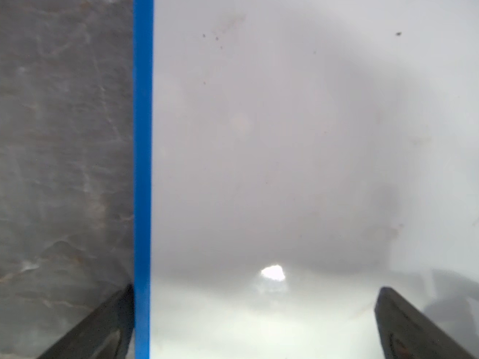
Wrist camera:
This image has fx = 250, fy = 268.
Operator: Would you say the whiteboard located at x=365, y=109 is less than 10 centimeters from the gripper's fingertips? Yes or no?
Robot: Yes.
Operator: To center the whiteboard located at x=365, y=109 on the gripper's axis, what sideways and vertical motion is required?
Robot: 4.3 centimeters right, then 6.4 centimeters up.
